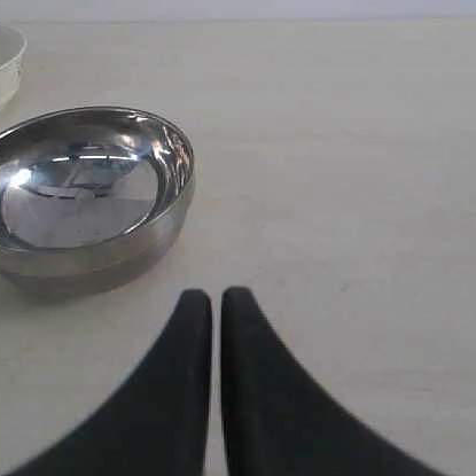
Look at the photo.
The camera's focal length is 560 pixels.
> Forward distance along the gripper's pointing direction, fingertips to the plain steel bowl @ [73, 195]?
26.1 centimetres ahead.
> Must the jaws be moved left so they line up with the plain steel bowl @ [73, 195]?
yes
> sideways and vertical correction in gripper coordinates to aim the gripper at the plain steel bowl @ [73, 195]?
You'd move 9.7 centimetres to the left and 7.5 centimetres down.
